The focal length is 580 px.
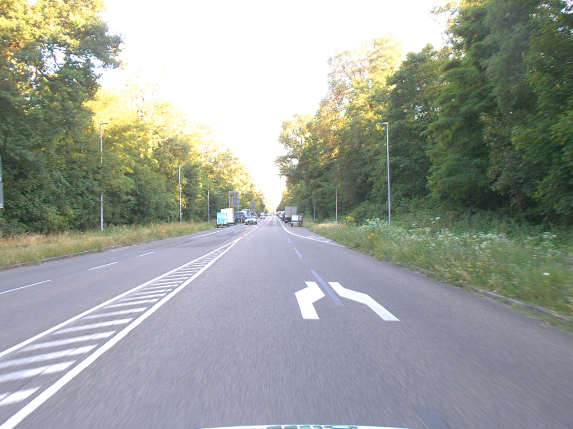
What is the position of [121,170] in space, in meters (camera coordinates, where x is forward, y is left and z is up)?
(49.85, 14.26, 3.63)

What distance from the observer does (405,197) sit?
4962 centimetres

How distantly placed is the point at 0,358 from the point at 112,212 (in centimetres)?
4550

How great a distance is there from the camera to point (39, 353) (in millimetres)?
6689

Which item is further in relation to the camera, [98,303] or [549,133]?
[549,133]

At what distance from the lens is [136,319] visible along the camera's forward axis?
8778 mm

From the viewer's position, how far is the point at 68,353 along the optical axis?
21.4ft

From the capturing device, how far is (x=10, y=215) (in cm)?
3252

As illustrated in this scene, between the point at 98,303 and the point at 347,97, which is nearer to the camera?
the point at 98,303

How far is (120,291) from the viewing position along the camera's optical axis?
1257 cm

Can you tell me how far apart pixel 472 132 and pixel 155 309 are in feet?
87.1

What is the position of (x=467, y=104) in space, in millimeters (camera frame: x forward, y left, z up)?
(28437, -8867, 5134)

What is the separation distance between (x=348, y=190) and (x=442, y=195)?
41.9 metres

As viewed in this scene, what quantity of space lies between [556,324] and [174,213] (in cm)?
6731

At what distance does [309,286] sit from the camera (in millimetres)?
13137

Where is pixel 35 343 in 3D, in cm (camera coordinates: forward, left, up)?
(732, 318, -156)

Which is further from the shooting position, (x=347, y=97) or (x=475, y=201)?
(x=347, y=97)

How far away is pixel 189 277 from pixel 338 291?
4296mm

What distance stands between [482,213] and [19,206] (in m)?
25.3

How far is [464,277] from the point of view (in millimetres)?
13641

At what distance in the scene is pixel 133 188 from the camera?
166 ft

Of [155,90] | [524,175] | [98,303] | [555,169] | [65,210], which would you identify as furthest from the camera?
[155,90]

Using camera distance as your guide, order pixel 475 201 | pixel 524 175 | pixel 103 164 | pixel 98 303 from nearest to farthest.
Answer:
pixel 98 303 → pixel 524 175 → pixel 475 201 → pixel 103 164
